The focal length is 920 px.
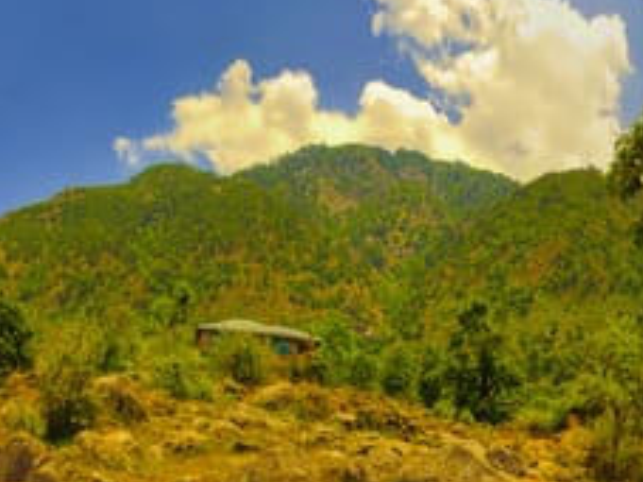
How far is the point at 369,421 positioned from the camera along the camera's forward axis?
134 ft

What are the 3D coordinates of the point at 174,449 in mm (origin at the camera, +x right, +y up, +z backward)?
(-4559, -6491, -28283)

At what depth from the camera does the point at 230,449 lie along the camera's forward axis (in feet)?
96.3

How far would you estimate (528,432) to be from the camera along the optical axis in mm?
53947

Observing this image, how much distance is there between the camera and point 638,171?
2447 centimetres

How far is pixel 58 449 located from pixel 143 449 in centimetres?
267

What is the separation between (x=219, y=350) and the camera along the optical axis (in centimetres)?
5552

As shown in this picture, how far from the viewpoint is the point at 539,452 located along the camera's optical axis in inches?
1646

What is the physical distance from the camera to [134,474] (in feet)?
81.7

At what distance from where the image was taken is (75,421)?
97.5 feet

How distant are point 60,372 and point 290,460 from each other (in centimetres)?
970

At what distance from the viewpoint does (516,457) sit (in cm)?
3443

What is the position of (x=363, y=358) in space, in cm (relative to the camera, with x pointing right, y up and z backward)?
(219, -763, -6195)

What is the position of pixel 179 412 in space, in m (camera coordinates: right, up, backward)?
(-5.42, -6.58, -35.00)
